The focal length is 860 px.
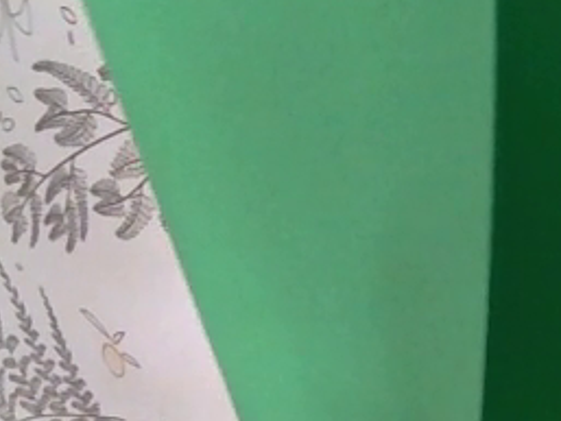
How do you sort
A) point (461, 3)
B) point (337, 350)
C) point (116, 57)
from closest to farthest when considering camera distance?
point (461, 3), point (337, 350), point (116, 57)

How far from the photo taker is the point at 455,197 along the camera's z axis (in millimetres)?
93

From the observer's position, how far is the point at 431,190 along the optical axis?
9.5 centimetres

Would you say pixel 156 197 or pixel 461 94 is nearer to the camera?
pixel 461 94

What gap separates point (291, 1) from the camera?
0.11 metres

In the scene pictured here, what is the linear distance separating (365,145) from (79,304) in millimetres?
110

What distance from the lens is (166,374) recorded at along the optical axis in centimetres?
17.2

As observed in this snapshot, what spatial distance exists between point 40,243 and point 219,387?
65mm

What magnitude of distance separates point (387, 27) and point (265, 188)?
3.5 cm

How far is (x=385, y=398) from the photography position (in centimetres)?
11.3

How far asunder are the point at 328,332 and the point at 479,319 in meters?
0.03

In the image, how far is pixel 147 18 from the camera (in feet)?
0.44

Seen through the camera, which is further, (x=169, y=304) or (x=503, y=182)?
(x=169, y=304)

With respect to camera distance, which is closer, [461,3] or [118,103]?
[461,3]

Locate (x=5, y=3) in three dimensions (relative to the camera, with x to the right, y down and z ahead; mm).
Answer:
(-51, -39, 175)

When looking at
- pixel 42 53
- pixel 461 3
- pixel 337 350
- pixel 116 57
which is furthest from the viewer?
pixel 42 53

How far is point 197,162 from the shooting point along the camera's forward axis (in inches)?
5.32

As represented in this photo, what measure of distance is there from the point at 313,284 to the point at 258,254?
1.2cm

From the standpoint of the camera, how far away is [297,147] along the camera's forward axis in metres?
0.11

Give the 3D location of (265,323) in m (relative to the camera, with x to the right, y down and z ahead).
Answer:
(-0.002, 0.018, 0.134)

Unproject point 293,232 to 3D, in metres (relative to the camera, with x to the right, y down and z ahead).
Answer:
(0.002, 0.003, 0.120)

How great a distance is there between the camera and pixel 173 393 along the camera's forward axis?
0.17 meters
